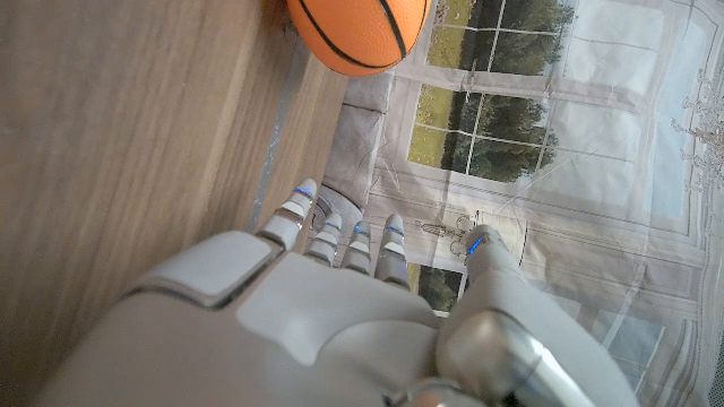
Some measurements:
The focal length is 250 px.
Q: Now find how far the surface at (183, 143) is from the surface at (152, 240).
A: 50 millimetres
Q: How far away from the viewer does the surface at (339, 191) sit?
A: 523 millimetres
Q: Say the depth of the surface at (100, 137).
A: 95 millimetres
